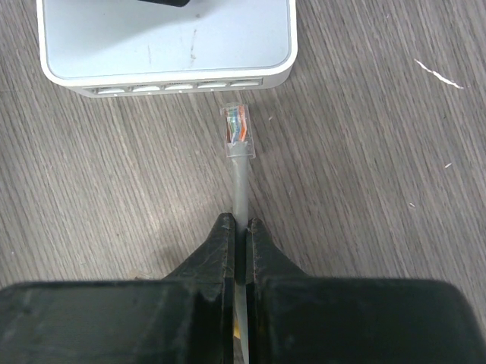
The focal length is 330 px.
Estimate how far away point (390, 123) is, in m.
0.152
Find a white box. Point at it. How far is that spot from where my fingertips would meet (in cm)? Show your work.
Where the fingertips would meet: at (242, 226), depth: about 14.9 cm
White box: at (126, 47), depth: about 12.9 cm
Ahead = object depth - fingertip depth = 12.9 - 14.9 = -2.0 cm
Right of the fingertips: about -4.6 cm
Down from the fingertips: about -7.3 cm
Total distance = sqrt(ahead^2 + right^2 + down^2) = sqrt((-2.0)^2 + (-4.6)^2 + (-7.3)^2) = 8.9 cm
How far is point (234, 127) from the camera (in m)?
0.130
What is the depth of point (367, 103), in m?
0.151
